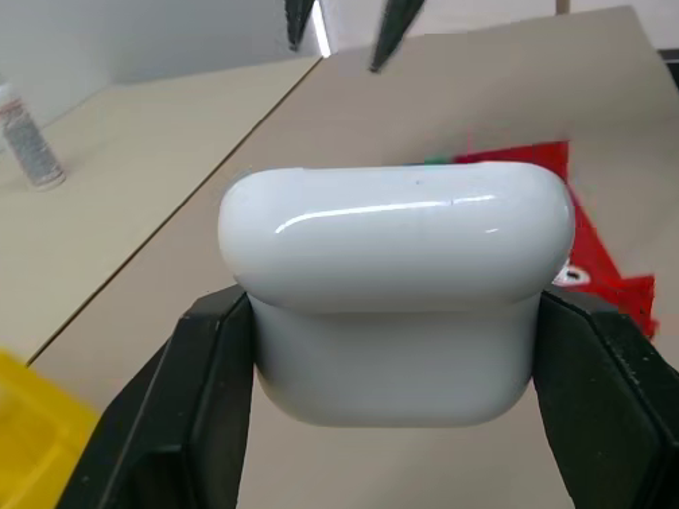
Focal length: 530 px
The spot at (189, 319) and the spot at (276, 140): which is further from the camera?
the spot at (276, 140)

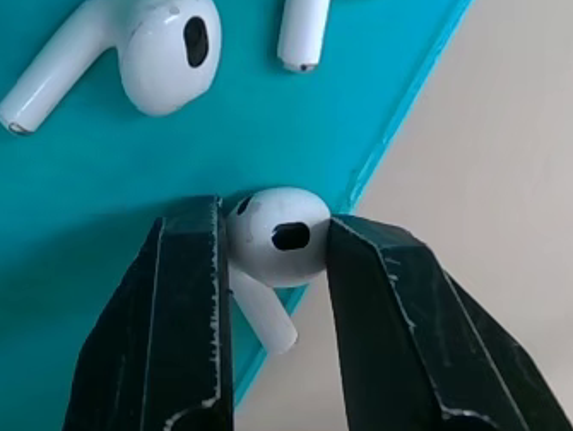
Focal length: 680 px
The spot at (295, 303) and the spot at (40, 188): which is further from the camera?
the spot at (295, 303)

